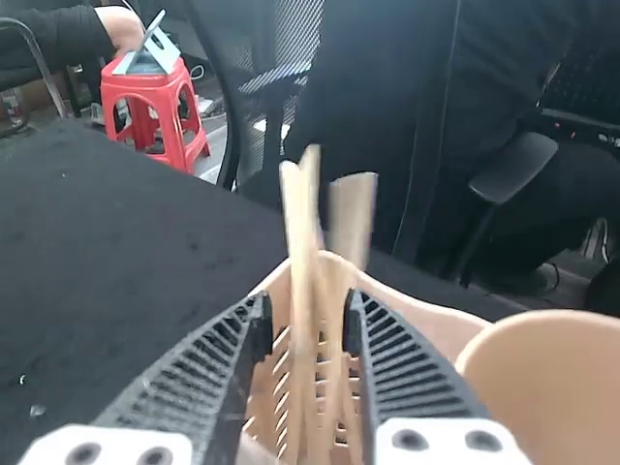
distance from camera to the surface at [587, 262], in metres? Answer: About 0.920 metres.
What is the distance between the camera and the surface at [250, 266], in metres? Answer: About 0.364 metres.
Could you estimate how far the surface at [347, 83] is from the camera, in metres? Answer: About 0.483 metres.
distance camera the surface at [159, 449]
Report lengths in metres. Answer: About 0.072 metres.
Checking: how far is the surface at [40, 153] from my camera right now, in metres? Answer: About 0.484 metres.
How much distance separates the camera from the surface at [210, 295], in metres? Answer: About 0.344 metres.
